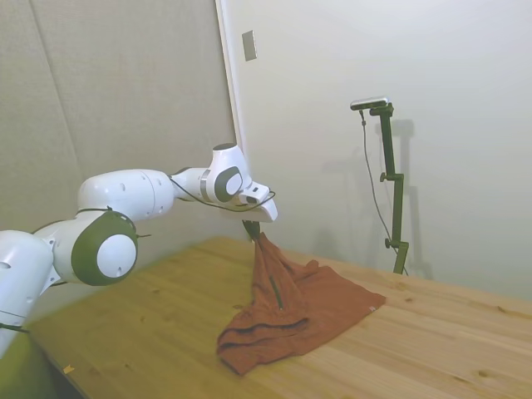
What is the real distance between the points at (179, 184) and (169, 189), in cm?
20.6
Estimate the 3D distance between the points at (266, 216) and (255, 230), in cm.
9.6
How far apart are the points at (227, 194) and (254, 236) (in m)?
0.262
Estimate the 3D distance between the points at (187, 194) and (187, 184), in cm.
2.9
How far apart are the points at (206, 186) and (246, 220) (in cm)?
23.8
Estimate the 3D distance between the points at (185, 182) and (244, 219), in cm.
24.6
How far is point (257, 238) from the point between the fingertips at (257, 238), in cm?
1.8
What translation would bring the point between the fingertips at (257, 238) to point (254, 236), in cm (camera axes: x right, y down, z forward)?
-0.8, -1.0, -1.9
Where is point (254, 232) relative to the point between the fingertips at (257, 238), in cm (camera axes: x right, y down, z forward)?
-0.7, -2.5, -3.2
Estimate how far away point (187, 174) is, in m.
0.898
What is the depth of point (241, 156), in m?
0.927
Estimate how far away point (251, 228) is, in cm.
105.9
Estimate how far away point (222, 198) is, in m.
0.860
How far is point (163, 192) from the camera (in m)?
0.664
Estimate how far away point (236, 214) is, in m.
1.044
